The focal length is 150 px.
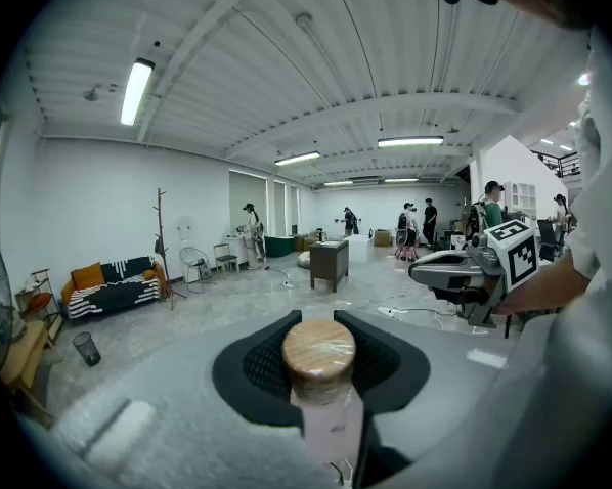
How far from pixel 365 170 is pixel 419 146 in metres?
2.36

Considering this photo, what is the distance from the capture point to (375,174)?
5010mm

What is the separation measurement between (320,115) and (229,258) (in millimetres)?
3253

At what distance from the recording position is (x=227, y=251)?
3.51 m

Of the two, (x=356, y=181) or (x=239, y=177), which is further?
(x=356, y=181)

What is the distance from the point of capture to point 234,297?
2.38m

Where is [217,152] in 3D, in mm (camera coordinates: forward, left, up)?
(3064, 2118, 2140)

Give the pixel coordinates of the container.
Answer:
[319, 352]

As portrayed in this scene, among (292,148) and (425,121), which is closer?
(425,121)

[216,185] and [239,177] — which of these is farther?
[239,177]

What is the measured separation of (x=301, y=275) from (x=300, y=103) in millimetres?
3171

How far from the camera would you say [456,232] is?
134.67 inches

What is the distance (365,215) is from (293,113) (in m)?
4.75

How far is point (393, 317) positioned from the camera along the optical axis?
169.1 cm

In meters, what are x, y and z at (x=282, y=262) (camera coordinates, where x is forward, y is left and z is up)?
(4.331, 0.651, -0.507)

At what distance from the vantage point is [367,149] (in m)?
3.40

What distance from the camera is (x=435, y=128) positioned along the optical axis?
1.91m

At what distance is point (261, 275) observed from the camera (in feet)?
11.00
